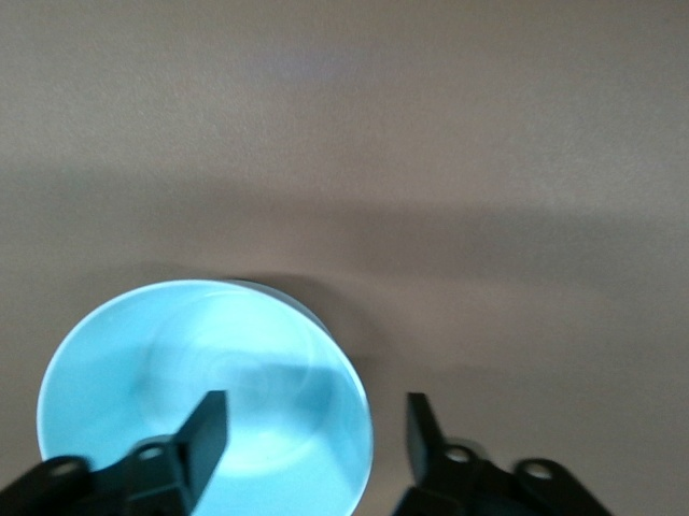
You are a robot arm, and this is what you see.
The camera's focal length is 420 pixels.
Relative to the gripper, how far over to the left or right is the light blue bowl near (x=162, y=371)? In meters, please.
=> 0.070m left
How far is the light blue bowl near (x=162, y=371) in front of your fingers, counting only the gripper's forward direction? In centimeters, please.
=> 2.0cm
